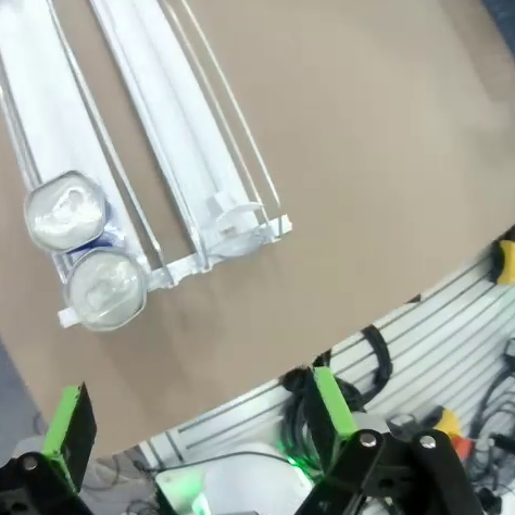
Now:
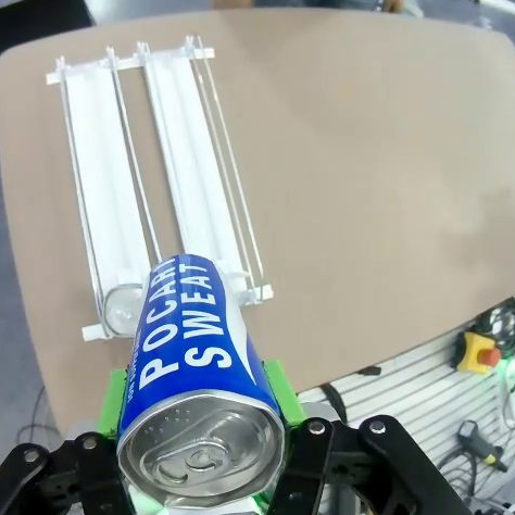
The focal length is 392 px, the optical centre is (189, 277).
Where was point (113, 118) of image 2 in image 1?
[53, 45]
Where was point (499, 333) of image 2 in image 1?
out of view
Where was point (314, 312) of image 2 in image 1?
[345, 240]
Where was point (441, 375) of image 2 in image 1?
[482, 291]
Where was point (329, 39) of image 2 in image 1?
out of view
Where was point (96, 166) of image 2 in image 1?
[40, 106]
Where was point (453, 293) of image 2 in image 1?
[492, 199]
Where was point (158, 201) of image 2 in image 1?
[126, 133]
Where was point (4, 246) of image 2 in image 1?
out of view
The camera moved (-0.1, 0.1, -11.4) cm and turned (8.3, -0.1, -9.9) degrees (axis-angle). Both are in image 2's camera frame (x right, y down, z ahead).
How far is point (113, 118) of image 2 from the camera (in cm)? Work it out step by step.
Match in image 1: (53, 45)
Lens distortion: too large to triangulate
Estimated depth ≈ 50.1 cm
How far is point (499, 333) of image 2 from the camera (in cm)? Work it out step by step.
Match in image 1: out of view, so can't triangulate
Estimated depth ≈ 71.3 cm
